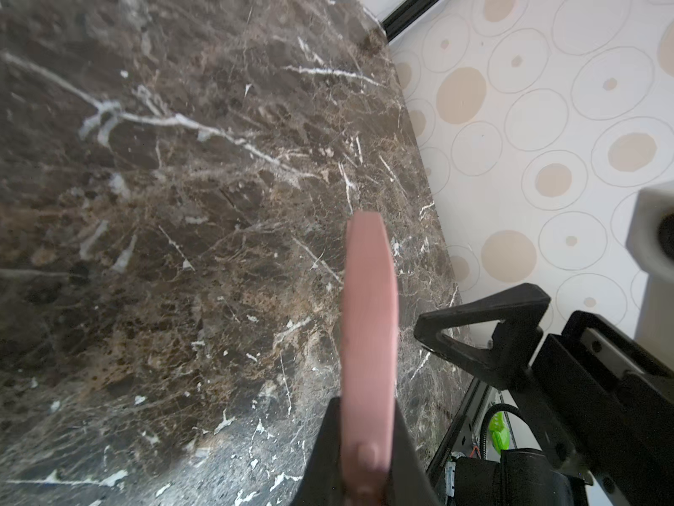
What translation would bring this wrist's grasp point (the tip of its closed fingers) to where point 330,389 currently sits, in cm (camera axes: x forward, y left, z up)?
(17.2, 1.3, -6.8)

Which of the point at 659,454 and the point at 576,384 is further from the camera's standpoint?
the point at 576,384

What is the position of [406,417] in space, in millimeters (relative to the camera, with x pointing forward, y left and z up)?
(341, -87, -189)

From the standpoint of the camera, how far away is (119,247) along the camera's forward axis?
17.9 centimetres

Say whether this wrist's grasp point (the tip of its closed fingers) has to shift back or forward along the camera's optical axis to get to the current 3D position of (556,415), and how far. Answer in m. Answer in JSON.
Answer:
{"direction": "forward", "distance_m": 0.049}

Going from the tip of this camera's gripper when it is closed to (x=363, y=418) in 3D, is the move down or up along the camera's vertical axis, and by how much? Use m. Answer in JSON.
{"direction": "up", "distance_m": 0.021}

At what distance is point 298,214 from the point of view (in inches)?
11.41

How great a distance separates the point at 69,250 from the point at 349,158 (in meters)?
0.294

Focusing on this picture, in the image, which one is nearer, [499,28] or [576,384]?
[576,384]

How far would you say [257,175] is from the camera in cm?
26.5

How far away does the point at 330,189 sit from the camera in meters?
0.338

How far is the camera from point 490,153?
22.24 inches

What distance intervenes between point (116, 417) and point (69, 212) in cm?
10.6

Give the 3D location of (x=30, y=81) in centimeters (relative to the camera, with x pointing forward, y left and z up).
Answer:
(17.0, 16.6, 8.8)

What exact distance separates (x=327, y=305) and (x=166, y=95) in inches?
8.19

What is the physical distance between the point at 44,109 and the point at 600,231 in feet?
2.299

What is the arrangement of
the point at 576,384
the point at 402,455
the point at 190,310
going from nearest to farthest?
1. the point at 402,455
2. the point at 576,384
3. the point at 190,310

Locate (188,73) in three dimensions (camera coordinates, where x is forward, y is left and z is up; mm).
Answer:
(240, 118, 136)

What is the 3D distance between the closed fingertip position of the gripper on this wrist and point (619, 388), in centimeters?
11.7

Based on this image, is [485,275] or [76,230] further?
[485,275]

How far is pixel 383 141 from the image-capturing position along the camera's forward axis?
471 mm

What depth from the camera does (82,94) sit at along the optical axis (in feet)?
0.606

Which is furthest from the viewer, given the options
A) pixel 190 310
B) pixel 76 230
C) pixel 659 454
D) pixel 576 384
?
pixel 190 310

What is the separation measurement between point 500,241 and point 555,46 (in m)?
0.341

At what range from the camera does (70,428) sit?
14.9 cm

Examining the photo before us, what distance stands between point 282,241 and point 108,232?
122mm

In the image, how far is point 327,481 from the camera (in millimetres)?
64
